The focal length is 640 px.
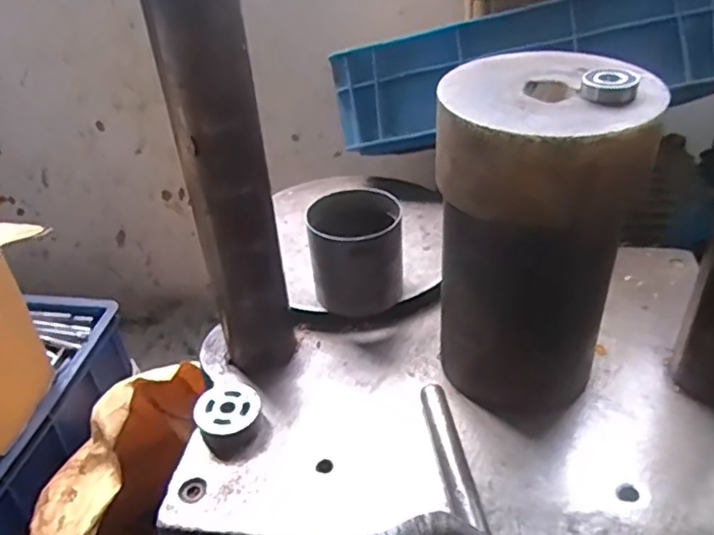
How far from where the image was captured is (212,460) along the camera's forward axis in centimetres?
51.0

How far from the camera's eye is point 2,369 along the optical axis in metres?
0.712

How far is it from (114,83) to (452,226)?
0.835m

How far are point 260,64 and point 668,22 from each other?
0.600 m

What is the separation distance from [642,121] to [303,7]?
2.311 ft

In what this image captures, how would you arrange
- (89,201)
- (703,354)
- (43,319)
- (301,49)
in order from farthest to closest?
(89,201) > (301,49) > (43,319) > (703,354)

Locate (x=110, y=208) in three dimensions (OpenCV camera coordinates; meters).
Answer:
(-0.491, -0.117, 1.271)

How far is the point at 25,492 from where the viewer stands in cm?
73.0

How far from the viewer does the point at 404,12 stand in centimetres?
94.4

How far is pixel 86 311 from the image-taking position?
0.914 metres

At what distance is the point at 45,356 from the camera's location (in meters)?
0.805

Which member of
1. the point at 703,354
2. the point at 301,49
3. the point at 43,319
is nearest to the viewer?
the point at 703,354

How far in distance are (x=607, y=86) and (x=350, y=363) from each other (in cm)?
31.7

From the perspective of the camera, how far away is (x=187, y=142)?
1.506ft

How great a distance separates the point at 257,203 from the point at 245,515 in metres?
0.234

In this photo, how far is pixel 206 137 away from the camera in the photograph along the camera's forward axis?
17.80 inches

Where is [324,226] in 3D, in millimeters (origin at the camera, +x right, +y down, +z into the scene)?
(-31, -39, 606)

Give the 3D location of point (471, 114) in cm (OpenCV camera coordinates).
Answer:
(7.2, -9.6, 40.1)

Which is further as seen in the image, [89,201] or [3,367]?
[89,201]

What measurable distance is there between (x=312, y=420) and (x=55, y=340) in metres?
0.488

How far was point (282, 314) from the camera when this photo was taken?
57.0 cm

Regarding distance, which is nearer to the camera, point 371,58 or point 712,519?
point 712,519
